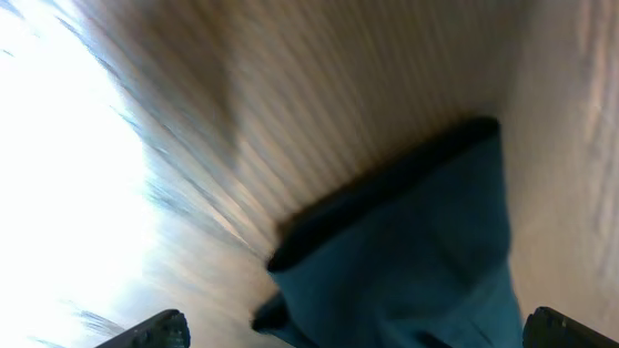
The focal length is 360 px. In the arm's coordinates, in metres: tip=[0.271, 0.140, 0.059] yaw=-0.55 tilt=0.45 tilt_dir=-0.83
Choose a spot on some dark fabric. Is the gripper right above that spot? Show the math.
Dark fabric: pixel (395, 304)
Spot straight below the gripper: (283, 193)
Offset right in the picture: about 0.049 m
Offset up in the picture: about -0.073 m
Picture right, in the arm's axes = (cos(yaw), sin(yaw)) = (cos(-0.55), sin(-0.55)) = (0.853, -0.523)
Picture up, in the arm's axes = (-sin(yaw), cos(yaw)) = (0.523, 0.853)
Move = offset right * picture right + offset up * picture up = 0.049 * (0.853, -0.523) + (-0.073) * (0.523, 0.853) = (0.004, -0.088) m
Target = tip + move = (0.271, 0.140) + (0.004, -0.088) = (0.275, 0.052) m
Length of the move = sqrt(0.004^2 + (-0.088)^2) = 0.088 m
Lined up (within 0.02 m)? 0.088 >= 0.02, so no
